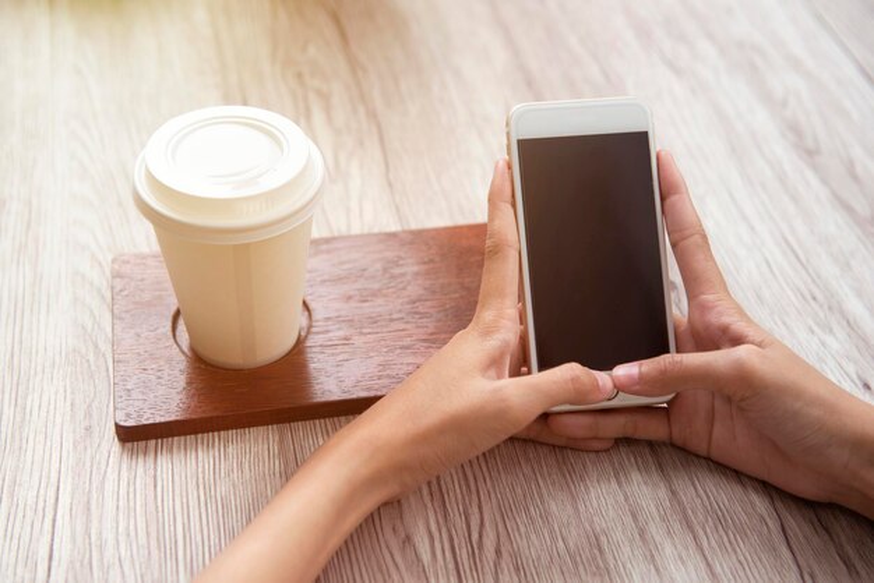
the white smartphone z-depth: 69 centimetres.
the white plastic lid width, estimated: 8 centimetres.
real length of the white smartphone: 15 centimetres.
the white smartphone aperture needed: 7 centimetres.
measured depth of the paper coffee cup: 60 centimetres.
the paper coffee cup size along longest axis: 11 centimetres.
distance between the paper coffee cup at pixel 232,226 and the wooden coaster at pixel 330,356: 12 centimetres.
